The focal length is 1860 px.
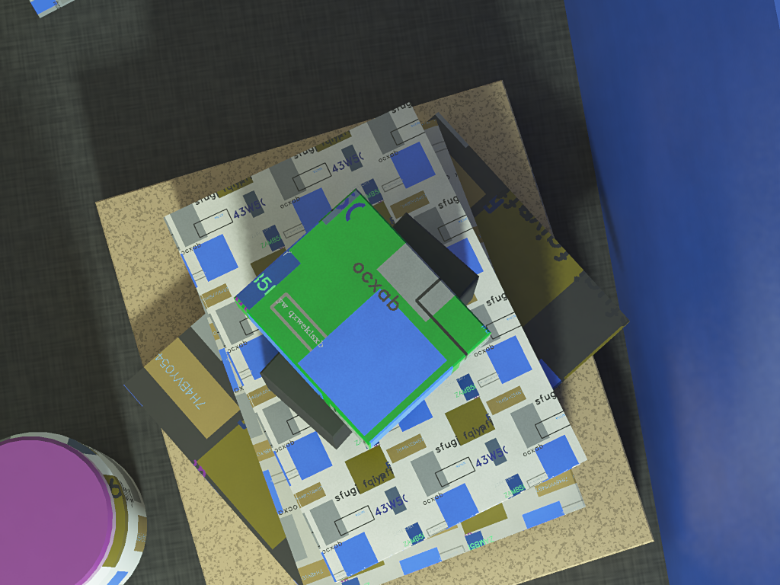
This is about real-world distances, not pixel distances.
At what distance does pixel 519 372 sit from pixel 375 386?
119 mm

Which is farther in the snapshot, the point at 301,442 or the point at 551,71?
the point at 551,71

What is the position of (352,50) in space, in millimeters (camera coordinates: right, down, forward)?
(-21, -136, 1041)

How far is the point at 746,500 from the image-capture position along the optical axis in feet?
2.49

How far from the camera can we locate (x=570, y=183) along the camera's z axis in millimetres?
1030

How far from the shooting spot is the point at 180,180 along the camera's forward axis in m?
0.98

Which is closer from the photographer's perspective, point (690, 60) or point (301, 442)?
point (690, 60)

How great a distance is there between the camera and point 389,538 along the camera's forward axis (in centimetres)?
87.9

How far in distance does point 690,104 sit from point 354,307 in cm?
16.8

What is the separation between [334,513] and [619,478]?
0.17 meters

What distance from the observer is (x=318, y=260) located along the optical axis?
2.634 ft

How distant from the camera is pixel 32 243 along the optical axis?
1023mm

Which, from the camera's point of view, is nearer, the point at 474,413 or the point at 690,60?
the point at 690,60

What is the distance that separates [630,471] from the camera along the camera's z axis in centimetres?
96.1

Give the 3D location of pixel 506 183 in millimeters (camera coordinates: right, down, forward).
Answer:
(62, -58, 985)

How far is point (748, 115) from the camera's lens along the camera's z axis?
0.65m

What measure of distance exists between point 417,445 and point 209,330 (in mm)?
139
